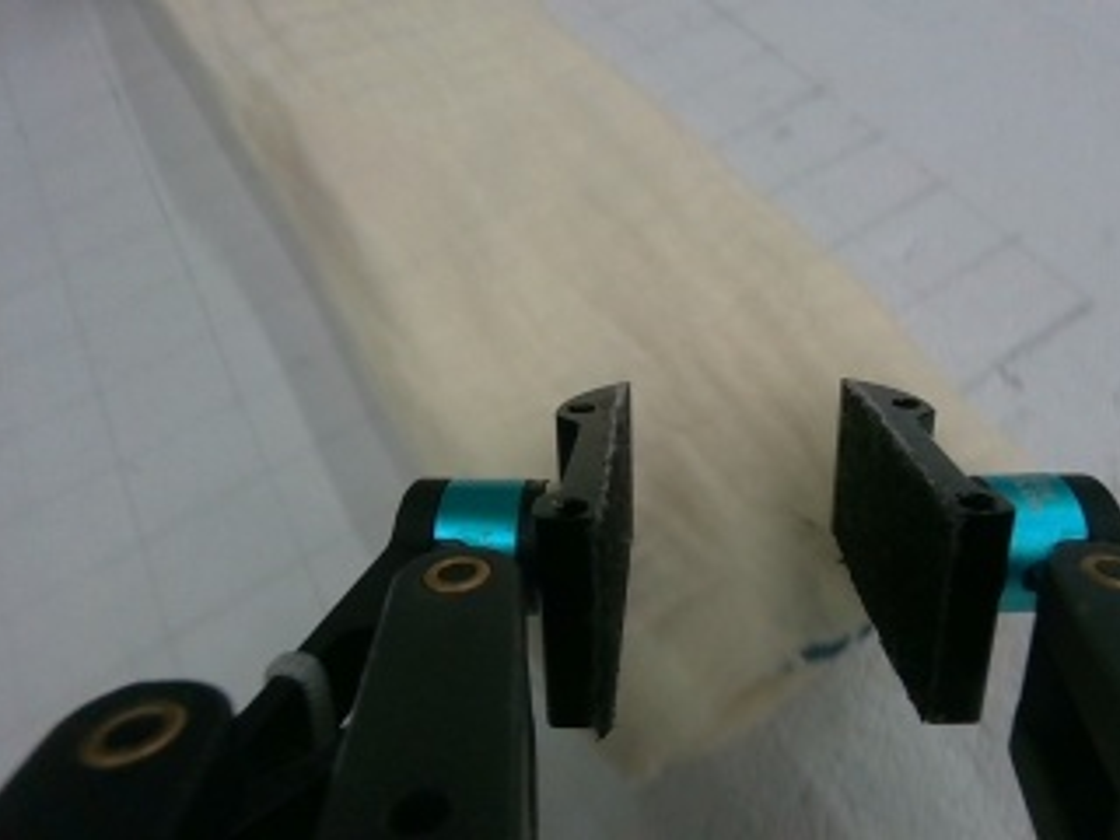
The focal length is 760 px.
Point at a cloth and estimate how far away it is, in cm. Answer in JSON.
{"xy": [551, 257], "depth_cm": 15.7}
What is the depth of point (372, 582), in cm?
7.3
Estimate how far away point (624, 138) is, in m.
0.174
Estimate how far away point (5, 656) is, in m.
0.124
